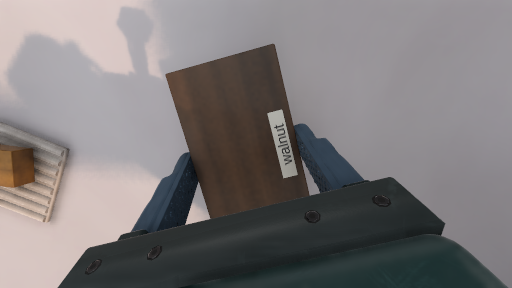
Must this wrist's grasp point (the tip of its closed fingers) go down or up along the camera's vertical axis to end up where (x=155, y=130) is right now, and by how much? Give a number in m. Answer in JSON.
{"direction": "up", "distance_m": 0.020}

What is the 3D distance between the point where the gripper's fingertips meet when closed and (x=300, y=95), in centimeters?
10.0

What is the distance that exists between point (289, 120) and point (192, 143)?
73 millimetres

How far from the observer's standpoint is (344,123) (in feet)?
0.70

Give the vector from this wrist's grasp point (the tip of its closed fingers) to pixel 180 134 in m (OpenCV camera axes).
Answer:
(-0.078, -0.015, 0.065)

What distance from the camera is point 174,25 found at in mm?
201

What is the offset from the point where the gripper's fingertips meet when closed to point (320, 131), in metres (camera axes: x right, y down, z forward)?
(0.082, -0.018, 0.063)

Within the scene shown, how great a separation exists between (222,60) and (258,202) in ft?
0.35

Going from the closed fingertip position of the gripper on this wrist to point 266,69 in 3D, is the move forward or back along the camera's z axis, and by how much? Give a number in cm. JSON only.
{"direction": "back", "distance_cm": 2.1}

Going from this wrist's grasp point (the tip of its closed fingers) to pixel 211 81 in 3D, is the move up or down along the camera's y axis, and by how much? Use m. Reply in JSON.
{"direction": "up", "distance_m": 0.048}

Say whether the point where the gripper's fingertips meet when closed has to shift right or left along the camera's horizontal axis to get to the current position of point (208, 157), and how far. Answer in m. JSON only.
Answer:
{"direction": "left", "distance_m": 0.027}

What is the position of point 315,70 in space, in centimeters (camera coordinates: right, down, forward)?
(6.5, -8.0, 20.6)

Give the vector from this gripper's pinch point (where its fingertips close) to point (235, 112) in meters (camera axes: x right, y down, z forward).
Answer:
(-0.006, -0.027, -0.016)

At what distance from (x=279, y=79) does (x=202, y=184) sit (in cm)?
9.6

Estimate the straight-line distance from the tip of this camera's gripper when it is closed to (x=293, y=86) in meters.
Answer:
0.10

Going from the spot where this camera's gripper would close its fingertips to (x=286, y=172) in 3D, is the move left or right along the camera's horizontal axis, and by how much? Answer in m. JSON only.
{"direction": "right", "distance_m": 0.032}

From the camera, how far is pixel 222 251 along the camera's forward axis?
0.05 meters

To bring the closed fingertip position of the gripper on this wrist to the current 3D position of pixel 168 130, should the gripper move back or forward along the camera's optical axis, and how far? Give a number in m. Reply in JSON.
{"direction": "forward", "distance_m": 0.065}

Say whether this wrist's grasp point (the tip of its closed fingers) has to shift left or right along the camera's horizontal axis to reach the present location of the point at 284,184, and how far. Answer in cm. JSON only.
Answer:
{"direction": "right", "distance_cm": 3.0}

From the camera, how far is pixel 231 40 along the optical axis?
0.664 feet
